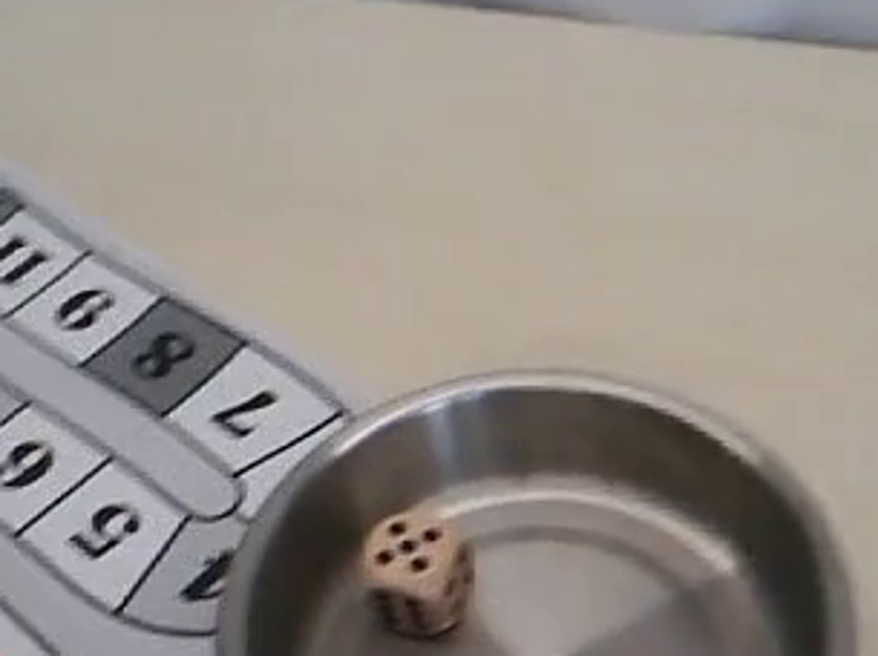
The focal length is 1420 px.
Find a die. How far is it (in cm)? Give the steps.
Location: (418, 559)
Edges: (418, 510), (418, 637)
Apparent size = 637 - 510 = 127 px
True size ≈ 4.0 cm
Distance = focal length · true size / apparent size = 1420 · 4.0 / 127 = 44.7 cm
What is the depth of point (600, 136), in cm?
59.4
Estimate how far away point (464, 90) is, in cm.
62.5
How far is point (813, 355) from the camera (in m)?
0.504
